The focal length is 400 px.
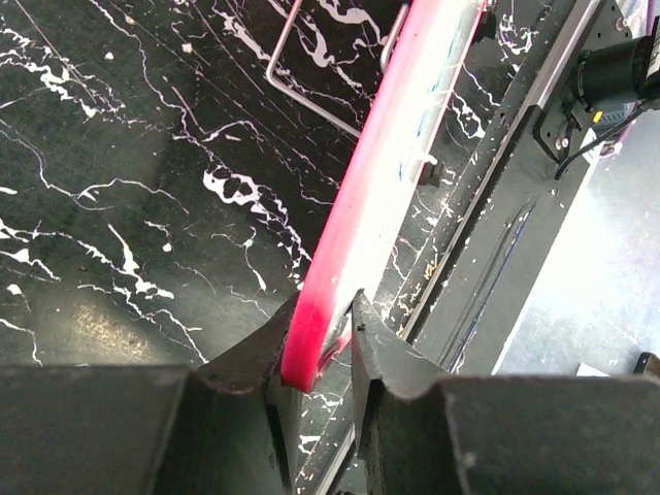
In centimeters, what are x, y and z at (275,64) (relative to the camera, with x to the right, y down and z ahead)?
(-4.1, -13.9, 29.8)

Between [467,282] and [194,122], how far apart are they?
0.299 meters

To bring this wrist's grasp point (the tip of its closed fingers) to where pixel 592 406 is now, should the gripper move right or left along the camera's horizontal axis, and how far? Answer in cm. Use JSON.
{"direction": "right", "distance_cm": 2.3}

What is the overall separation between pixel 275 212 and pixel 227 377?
0.804ft

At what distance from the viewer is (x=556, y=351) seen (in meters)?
0.498

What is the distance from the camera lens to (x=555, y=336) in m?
0.493

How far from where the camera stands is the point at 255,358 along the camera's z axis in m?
0.086

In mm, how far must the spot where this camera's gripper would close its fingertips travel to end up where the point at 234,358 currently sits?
66

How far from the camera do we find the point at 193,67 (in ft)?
0.896

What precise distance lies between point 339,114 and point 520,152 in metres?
0.220

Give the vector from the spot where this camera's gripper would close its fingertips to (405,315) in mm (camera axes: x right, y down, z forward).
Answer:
(74, 43, 243)

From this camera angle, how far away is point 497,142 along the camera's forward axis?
0.422m

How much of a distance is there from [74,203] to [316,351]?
233 millimetres

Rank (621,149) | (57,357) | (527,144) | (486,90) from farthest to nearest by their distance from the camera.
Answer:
(621,149) > (527,144) > (486,90) > (57,357)

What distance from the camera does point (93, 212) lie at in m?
0.256

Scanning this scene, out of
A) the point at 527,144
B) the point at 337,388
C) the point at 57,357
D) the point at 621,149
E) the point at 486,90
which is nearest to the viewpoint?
the point at 57,357

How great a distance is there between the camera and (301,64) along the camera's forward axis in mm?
308

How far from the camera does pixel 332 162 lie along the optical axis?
33.0cm

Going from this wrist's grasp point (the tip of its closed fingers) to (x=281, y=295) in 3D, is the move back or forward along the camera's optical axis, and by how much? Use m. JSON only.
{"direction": "forward", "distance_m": 0.173}

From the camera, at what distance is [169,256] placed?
281 millimetres

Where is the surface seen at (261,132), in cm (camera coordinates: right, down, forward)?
(-5.2, -8.9, 30.0)

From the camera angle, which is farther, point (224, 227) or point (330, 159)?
point (330, 159)

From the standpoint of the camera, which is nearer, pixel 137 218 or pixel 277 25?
pixel 137 218

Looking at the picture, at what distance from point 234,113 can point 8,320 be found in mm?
195

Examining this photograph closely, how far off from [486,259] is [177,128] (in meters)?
0.321

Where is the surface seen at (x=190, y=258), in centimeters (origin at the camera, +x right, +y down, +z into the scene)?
(-10.1, 0.5, 28.7)

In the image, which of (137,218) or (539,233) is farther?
(539,233)
